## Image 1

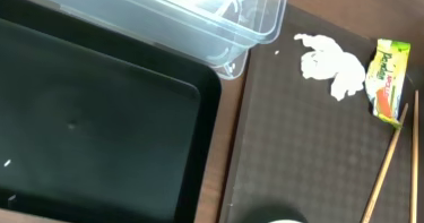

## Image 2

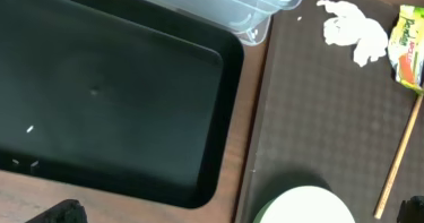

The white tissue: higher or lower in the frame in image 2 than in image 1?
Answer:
higher
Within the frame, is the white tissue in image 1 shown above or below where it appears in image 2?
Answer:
below
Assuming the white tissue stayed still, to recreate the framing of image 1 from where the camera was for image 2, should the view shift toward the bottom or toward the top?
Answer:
toward the top
